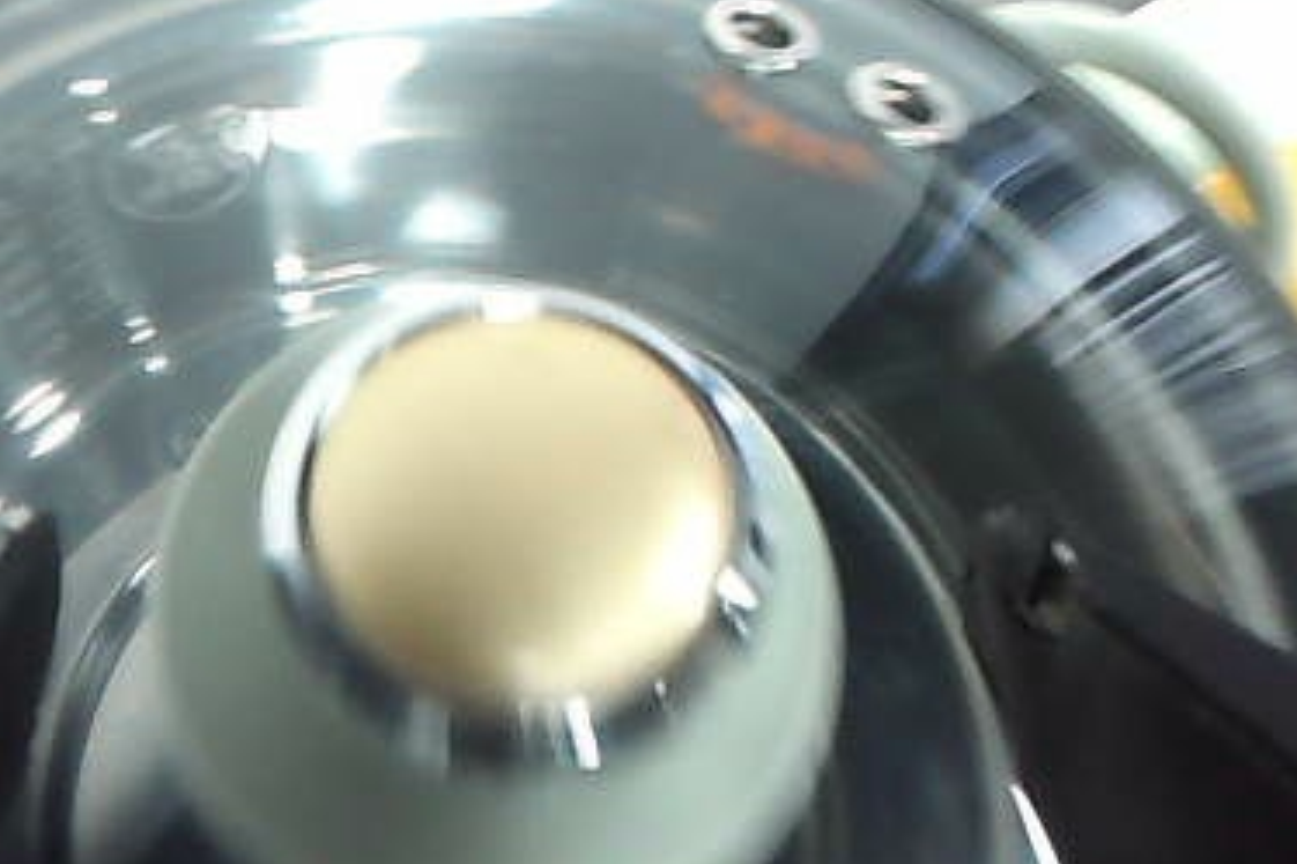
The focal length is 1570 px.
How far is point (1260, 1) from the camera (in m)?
0.425
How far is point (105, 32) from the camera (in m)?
0.236
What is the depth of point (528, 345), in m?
0.152
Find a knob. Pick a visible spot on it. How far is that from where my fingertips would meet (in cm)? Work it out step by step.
Where the fingertips would meet: pixel (520, 559), depth ≈ 13.3 cm
Knob: pixel (514, 588), depth ≈ 14.1 cm
Ahead = object depth − fingertip depth = 14.1 − 13.3 = 0.8 cm
Right of the fingertips ≈ -0.1 cm
Down from the fingertips ≈ 0.4 cm
Total distance = √(ahead² + right² + down²) = √(0.8² + (-0.1)² + 0.4²) = 0.9 cm
